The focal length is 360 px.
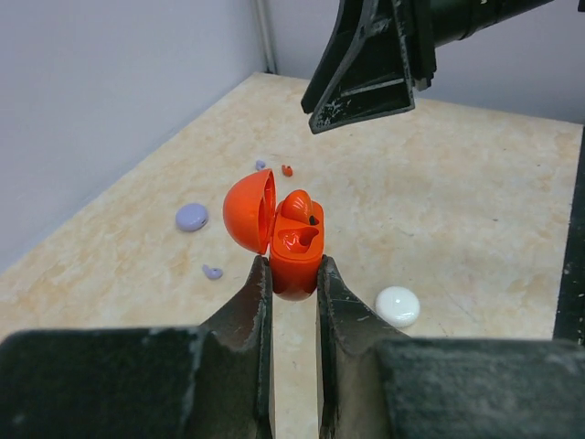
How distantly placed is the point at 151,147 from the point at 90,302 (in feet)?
1.142

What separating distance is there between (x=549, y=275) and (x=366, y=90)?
340 mm

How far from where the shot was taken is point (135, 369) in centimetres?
3.2

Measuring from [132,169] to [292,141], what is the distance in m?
0.313

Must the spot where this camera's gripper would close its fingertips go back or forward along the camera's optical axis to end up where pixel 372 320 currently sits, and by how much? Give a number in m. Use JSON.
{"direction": "back", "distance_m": 0.066}

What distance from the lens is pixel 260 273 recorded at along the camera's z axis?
12.3 cm

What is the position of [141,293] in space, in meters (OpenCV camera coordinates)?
(-0.211, 0.099, 0.482)

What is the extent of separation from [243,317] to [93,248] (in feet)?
1.823

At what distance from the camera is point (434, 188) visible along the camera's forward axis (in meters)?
0.547

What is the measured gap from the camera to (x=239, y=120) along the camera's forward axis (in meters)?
0.756

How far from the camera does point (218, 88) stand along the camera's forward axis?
826 mm

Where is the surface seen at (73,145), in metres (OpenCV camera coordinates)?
(-0.373, -0.124, 0.589)

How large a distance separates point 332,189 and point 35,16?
0.485 metres

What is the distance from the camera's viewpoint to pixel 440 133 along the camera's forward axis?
2.092ft

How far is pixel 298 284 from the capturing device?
0.425 ft

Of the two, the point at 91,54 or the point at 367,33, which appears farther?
the point at 91,54

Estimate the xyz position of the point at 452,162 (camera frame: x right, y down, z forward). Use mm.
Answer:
(255, -95, 583)

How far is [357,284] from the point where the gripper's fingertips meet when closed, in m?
0.316

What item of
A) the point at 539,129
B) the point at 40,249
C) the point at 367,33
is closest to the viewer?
the point at 367,33

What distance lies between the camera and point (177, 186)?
0.628 meters

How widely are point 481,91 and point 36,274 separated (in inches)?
33.30

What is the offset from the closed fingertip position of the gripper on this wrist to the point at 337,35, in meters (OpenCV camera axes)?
(0.032, -0.169, 0.139)

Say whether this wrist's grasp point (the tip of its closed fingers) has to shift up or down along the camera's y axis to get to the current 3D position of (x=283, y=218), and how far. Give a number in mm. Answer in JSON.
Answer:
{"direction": "up", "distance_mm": 20}

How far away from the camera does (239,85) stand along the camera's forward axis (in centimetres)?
86.3

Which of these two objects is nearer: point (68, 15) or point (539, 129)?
point (68, 15)

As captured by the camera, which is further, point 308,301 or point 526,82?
point 526,82

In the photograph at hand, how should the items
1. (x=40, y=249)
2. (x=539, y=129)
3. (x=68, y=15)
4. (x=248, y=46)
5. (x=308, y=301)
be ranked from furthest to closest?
(x=248, y=46) > (x=539, y=129) > (x=40, y=249) > (x=68, y=15) > (x=308, y=301)
